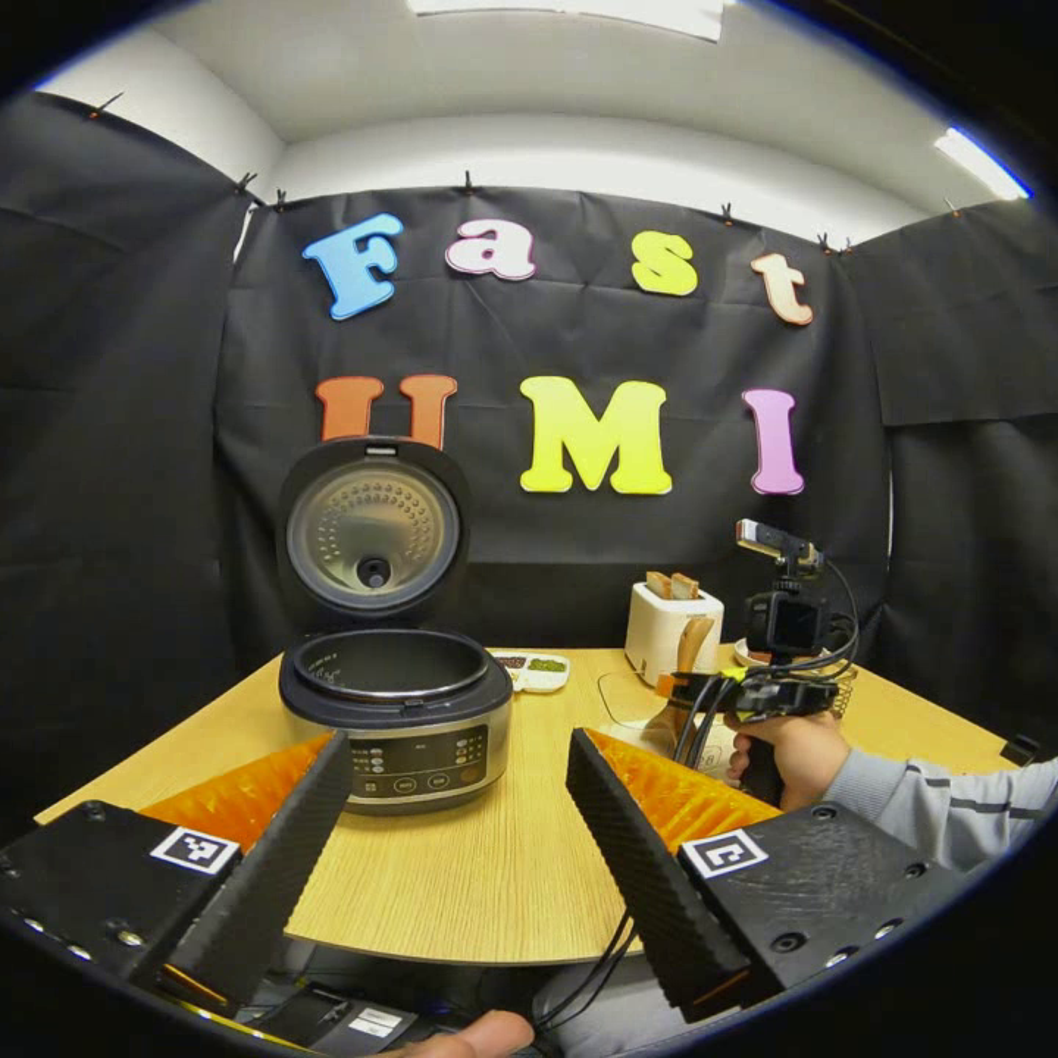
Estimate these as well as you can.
Towing the rice cooker and the lid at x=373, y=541 away from the lens together, is the lid the trailing one?
A: no
B: yes
A
Using a heat-style depth colormap where near is light and far is dark, would the lid or the rice cooker be the lighter patch? Select the lid or the rice cooker.
A: the rice cooker
B: the lid
A
